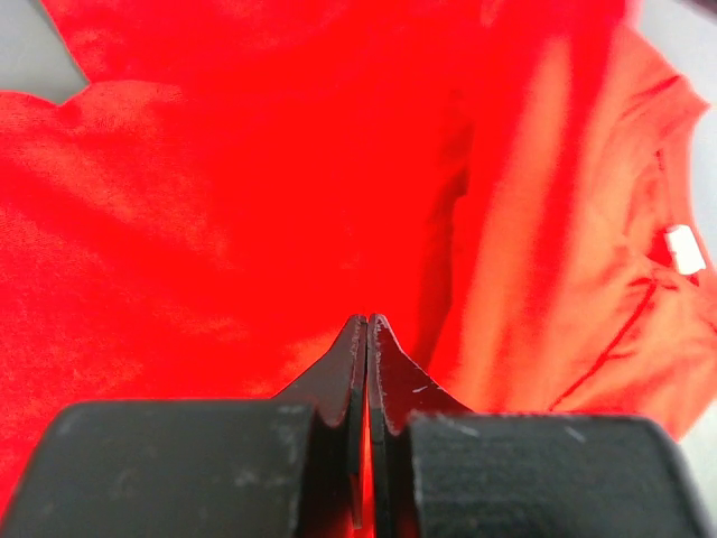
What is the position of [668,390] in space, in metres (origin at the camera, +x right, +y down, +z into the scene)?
(0.178, 0.071, 0.254)

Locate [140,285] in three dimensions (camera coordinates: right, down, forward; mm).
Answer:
(-73, 5, 143)

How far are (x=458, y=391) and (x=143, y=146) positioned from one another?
152mm

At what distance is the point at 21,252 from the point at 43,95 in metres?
0.047

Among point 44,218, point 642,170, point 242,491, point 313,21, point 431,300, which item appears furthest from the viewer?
point 642,170

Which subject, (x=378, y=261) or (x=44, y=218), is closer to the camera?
(x=44, y=218)

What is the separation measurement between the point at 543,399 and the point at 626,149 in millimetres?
142

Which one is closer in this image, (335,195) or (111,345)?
(111,345)

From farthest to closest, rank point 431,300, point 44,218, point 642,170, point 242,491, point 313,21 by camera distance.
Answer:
point 642,170, point 431,300, point 313,21, point 44,218, point 242,491

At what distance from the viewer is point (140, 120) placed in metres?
0.137

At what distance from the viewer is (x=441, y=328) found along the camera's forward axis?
191 mm

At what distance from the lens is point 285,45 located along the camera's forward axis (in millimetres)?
152

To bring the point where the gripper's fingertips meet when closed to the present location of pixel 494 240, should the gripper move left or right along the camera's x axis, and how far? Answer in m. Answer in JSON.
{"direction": "right", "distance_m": 0.056}

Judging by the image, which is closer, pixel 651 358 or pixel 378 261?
pixel 378 261

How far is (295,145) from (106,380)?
0.102 m

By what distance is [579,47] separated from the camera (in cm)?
20.3

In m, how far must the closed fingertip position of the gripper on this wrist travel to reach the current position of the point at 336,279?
0.029

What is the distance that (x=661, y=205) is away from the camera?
0.819 ft

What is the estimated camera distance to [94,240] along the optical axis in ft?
0.446

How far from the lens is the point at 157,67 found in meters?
0.138

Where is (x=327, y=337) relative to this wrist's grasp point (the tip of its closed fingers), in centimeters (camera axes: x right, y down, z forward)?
(-1.5, 0.7, 2.2)

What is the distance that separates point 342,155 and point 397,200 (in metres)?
0.029

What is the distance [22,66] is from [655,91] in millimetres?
280

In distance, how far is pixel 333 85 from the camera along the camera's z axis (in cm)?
16.2

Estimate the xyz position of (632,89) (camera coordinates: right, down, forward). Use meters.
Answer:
(0.139, -0.094, 0.225)

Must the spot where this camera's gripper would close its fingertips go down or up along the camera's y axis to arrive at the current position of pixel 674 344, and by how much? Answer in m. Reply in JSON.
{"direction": "down", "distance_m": 0.025}

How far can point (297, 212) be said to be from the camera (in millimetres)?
162
